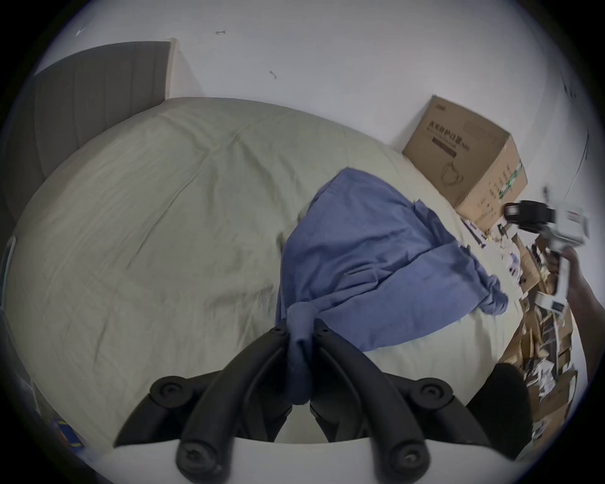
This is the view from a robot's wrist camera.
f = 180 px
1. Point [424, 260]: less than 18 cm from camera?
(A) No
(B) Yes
A
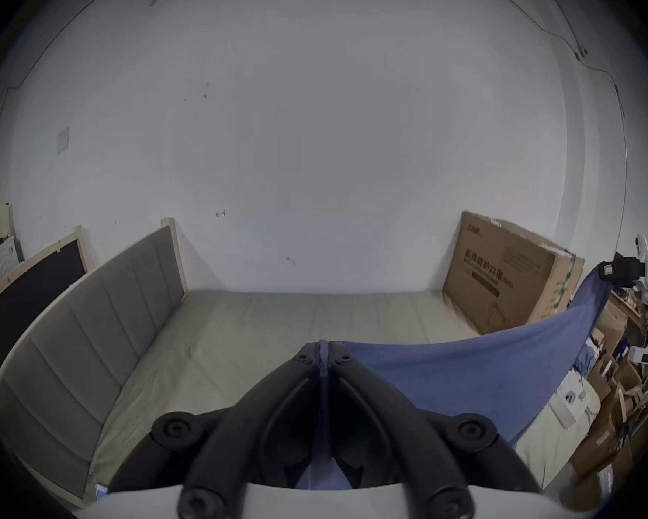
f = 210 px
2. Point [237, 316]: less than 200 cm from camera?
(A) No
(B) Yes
B
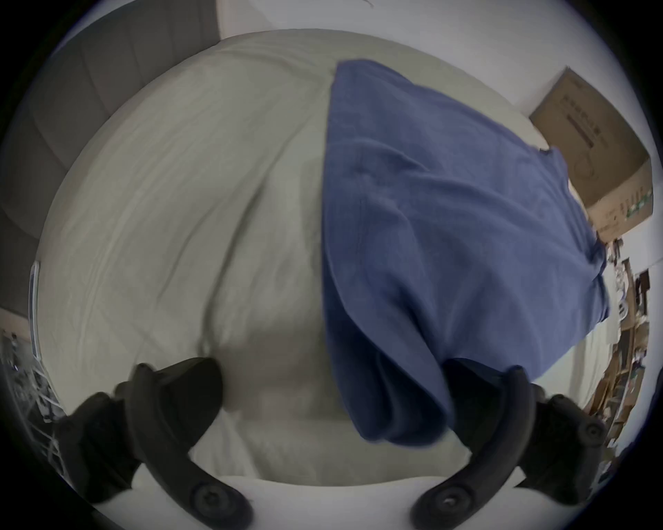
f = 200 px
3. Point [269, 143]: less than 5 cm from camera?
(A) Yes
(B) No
B
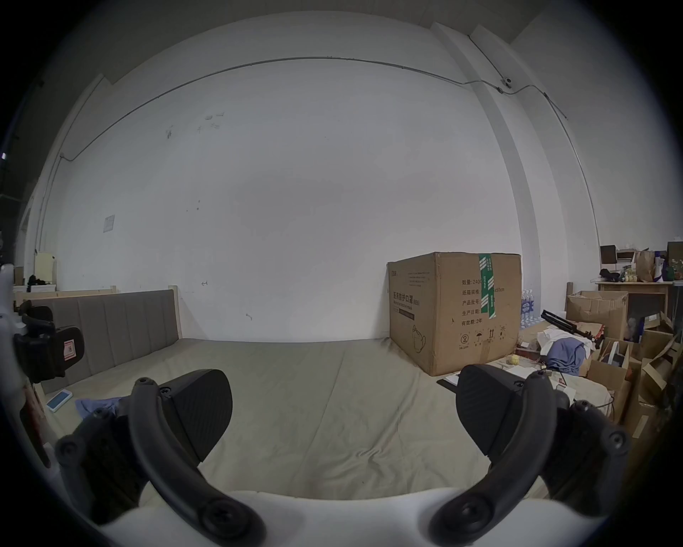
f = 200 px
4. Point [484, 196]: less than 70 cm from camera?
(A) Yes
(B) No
B
